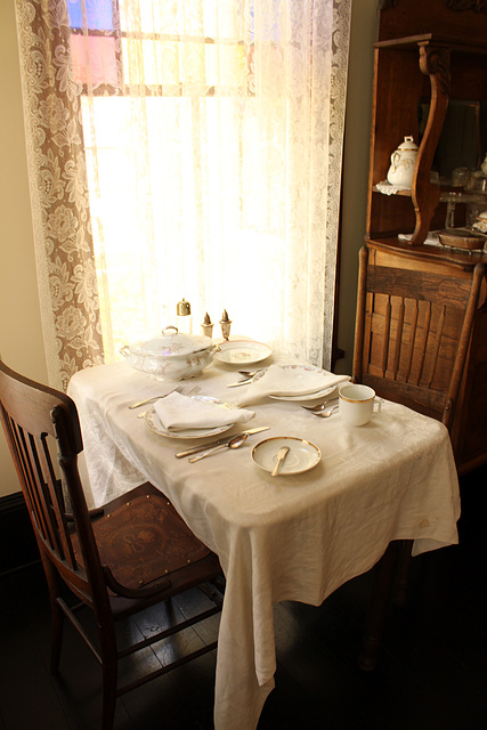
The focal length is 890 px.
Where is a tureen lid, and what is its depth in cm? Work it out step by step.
Position in the image: (171, 343)
Opposite edges: (129, 347), (211, 340)
Size in the image = √((211 - 129)² + (347 - 340)²) = 82 px
True size ≈ 23.2 cm
Distance from the camera = focal length × true size / size in the image = 890 × 23.2 / 82 = 251.8 cm
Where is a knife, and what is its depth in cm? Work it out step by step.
Position in the image: (219, 441)
Opposite edges: (175, 455), (269, 426)
Size in the image = √((269 - 175)² + (455 - 426)²) = 98 px
True size ≈ 24.2 cm
Distance from the camera = focal length × true size / size in the image = 890 × 24.2 / 98 = 219.8 cm
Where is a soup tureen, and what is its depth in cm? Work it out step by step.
Position in the image: (171, 355)
Opposite edges: (124, 356), (218, 348)
Size in the image = √((218 - 124)² + (356 - 348)²) = 94 px
True size ≈ 26.2 cm
Distance from the camera = focal length × true size / size in the image = 890 × 26.2 / 94 = 248.1 cm
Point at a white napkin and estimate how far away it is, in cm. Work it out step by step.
Position in the image: (289, 383)
Opposite edges: (238, 395), (348, 375)
Size in the image = √((348 - 238)² + (395 - 375)²) = 112 px
True size ≈ 30.1 cm
Distance from the camera = focal length × true size / size in the image = 890 × 30.1 / 112 = 239.2 cm
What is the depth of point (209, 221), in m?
2.98
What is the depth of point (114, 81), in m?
2.64
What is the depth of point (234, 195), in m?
3.03
